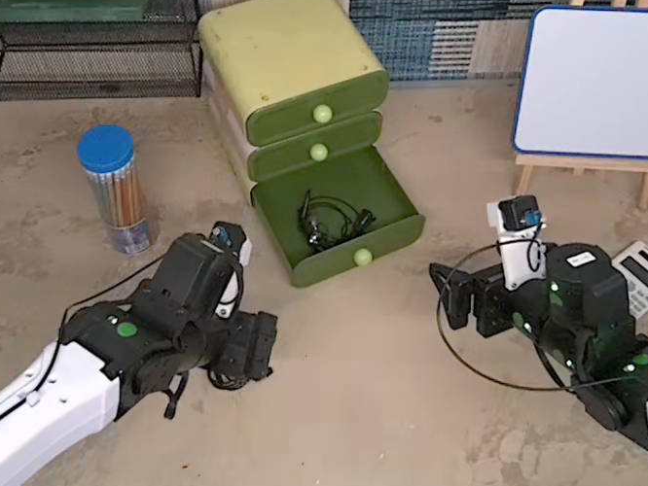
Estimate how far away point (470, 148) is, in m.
1.167
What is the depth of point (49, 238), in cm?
105.8
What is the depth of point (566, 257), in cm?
67.3
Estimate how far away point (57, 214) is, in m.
1.079
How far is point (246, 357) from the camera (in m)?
0.735
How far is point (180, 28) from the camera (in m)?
0.994
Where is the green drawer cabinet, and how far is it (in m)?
(299, 93), 0.919 m
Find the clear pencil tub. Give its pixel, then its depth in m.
(106, 152), 0.889 m
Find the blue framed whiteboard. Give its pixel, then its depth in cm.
(594, 81), 98.0 cm
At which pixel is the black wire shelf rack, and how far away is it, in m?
(125, 27), 1.175 m
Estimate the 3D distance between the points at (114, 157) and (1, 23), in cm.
41.0
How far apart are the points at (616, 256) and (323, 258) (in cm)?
40.9
